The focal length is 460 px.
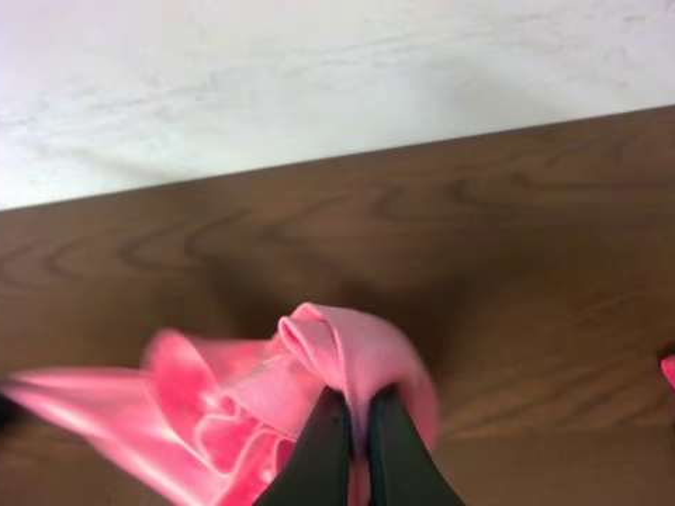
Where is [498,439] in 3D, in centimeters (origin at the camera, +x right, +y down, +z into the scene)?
(14.3, 16.5, 39.7)

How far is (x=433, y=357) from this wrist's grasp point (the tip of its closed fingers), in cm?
36.8

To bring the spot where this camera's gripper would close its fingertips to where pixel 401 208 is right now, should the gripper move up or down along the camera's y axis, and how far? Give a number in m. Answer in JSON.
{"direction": "up", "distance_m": 0.087}

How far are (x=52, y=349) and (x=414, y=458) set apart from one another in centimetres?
61.4

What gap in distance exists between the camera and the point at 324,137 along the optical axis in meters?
0.569

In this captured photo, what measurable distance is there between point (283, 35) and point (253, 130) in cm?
13.5

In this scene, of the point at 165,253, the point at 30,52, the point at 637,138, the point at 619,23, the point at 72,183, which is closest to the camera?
the point at 619,23

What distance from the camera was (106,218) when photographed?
2.118 ft

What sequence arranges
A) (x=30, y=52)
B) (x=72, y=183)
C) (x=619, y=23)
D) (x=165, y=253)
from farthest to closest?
(x=72, y=183) > (x=165, y=253) > (x=30, y=52) > (x=619, y=23)

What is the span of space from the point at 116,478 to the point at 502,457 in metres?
0.376

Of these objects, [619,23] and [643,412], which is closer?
[643,412]

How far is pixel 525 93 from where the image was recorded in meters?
0.504

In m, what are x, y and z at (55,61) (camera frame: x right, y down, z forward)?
(-0.289, -0.198, 0.479)

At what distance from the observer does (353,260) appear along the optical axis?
0.519 m

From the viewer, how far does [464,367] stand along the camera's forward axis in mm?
433

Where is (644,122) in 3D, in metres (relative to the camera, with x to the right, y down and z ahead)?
(0.361, -0.153, 0.513)

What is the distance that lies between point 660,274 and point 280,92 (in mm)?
436

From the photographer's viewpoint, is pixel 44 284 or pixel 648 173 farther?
pixel 44 284

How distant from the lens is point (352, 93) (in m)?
0.510

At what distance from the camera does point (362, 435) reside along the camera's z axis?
0.241 ft

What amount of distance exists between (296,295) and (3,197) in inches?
19.03

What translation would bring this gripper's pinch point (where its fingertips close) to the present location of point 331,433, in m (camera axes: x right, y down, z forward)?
(-0.006, -0.007, -0.025)

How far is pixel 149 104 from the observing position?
527 millimetres

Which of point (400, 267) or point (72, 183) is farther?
point (72, 183)

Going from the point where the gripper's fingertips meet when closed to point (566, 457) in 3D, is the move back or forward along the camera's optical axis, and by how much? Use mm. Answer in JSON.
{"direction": "forward", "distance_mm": 283}

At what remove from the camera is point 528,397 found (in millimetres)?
408

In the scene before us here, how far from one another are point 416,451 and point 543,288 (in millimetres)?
433
